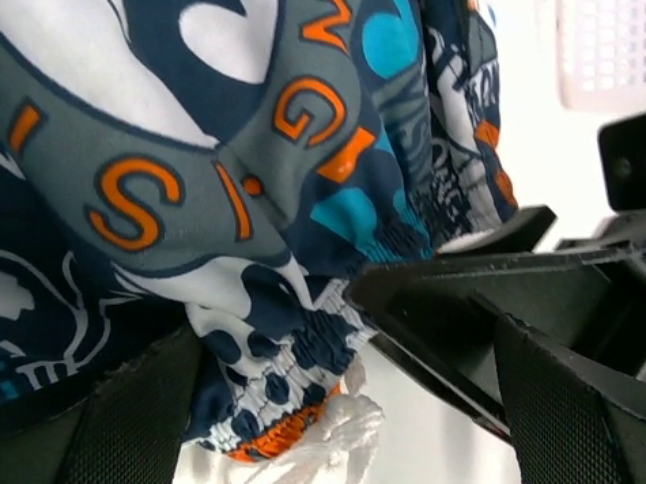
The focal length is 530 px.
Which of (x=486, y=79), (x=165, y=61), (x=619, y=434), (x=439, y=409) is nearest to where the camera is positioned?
(x=619, y=434)

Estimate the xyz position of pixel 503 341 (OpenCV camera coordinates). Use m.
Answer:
(0.048, 0.026, 0.137)

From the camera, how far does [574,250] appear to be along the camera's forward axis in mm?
131

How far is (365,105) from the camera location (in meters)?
0.155

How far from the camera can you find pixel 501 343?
0.456ft

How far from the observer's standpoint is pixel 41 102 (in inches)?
3.97

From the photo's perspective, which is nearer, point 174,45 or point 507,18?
point 174,45

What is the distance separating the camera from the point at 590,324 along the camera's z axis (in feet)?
0.453

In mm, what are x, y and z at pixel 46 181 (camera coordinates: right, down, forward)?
(-54, -12, 107)

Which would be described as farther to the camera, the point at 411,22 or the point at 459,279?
the point at 411,22

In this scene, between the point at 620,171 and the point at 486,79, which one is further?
the point at 620,171

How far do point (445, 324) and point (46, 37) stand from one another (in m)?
0.106

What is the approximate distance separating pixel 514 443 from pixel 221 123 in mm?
108

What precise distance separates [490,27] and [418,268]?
107 millimetres

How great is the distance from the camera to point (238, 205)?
0.422 feet

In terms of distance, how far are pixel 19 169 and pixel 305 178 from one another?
0.229ft

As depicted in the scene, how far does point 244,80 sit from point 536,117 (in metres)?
0.281

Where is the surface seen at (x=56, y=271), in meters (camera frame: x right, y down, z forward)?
(-0.060, 0.007, 0.122)

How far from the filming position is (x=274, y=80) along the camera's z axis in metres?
0.142

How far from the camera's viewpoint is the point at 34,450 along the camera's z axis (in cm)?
7.4

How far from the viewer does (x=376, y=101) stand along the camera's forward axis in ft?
0.550

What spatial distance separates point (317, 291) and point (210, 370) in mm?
39

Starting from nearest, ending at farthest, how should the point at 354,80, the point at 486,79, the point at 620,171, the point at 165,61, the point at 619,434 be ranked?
1. the point at 619,434
2. the point at 165,61
3. the point at 354,80
4. the point at 486,79
5. the point at 620,171
